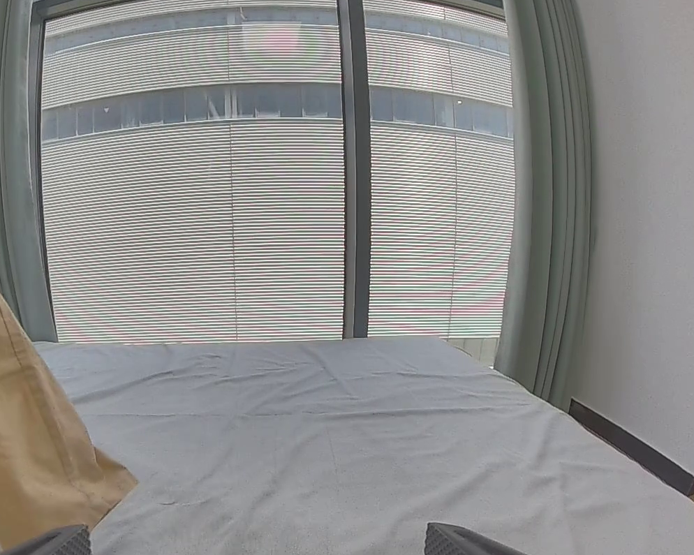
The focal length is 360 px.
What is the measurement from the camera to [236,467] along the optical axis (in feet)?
1.793

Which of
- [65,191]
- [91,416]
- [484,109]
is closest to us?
[91,416]

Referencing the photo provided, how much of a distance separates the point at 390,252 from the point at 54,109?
1.669 m

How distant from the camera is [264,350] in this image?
1.264 meters

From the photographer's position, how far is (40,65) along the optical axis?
1230 millimetres

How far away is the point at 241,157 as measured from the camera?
1.511 m

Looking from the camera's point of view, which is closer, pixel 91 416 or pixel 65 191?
pixel 91 416

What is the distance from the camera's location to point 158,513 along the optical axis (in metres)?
0.401

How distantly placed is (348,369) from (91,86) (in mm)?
1654

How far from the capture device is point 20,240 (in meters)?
1.116

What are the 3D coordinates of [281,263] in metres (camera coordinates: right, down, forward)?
(-0.285, -0.065, 1.580)

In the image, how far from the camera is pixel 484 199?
1.681 meters

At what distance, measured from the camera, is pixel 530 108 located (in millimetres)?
1549

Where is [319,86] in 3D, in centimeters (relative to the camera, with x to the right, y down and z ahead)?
(-9.2, -86.3, 158.3)

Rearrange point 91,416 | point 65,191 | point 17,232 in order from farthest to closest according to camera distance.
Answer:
point 65,191
point 17,232
point 91,416

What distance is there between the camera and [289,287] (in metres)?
1.597

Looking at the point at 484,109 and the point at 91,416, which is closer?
the point at 91,416

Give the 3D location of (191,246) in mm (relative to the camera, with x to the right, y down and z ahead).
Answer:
(-658, -152, 1470)

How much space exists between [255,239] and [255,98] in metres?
0.628

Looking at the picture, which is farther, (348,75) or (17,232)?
(348,75)

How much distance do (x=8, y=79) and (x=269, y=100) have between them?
1.139m

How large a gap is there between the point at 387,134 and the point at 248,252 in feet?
2.579

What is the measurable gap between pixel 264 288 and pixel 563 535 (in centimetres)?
137.7
